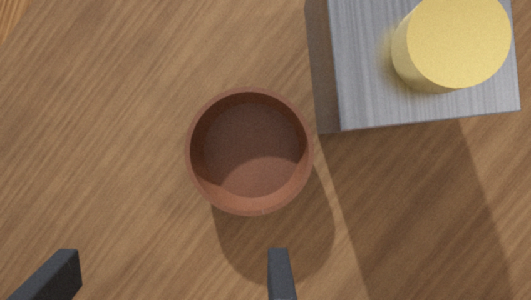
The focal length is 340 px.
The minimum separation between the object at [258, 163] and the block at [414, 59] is 0.5 centimeters.
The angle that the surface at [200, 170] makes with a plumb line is 13 degrees.
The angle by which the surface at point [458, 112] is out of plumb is 89 degrees.
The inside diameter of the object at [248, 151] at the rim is 5.8 centimeters.
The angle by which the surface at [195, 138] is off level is 82 degrees.
